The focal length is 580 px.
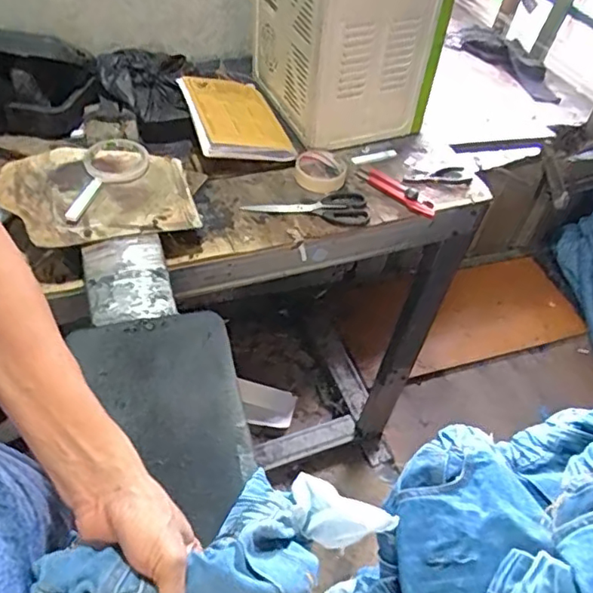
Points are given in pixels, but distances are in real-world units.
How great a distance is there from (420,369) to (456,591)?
44.06 inches

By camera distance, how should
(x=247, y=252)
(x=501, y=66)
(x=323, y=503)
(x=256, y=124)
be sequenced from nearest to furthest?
(x=323, y=503)
(x=247, y=252)
(x=256, y=124)
(x=501, y=66)

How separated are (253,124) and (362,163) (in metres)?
0.187

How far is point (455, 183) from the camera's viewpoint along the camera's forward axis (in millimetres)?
915

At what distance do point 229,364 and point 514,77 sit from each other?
1448 millimetres

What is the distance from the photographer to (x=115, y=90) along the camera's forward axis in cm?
94.0

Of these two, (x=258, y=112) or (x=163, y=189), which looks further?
(x=258, y=112)

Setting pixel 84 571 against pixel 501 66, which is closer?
pixel 84 571

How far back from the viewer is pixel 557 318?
72.77 inches

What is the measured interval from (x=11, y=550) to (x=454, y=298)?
1.600m

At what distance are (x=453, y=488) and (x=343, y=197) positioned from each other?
1.519 ft

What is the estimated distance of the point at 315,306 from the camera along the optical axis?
170.0 centimetres

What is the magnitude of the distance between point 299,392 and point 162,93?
91.0cm

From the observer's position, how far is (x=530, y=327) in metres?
1.823

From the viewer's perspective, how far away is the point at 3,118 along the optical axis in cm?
89.9

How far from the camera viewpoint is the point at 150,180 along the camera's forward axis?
80.1 centimetres

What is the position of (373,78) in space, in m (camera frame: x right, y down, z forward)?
(0.118, -0.331, 0.885)

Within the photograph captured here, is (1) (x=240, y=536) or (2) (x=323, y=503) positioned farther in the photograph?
(2) (x=323, y=503)

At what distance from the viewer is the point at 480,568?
55.7cm

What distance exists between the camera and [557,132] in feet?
5.320

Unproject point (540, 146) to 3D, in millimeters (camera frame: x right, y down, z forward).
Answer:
(682, -419, 1626)

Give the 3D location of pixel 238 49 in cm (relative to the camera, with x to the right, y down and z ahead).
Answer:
(-11.8, -50.7, 119.4)

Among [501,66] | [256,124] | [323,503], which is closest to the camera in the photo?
[323,503]
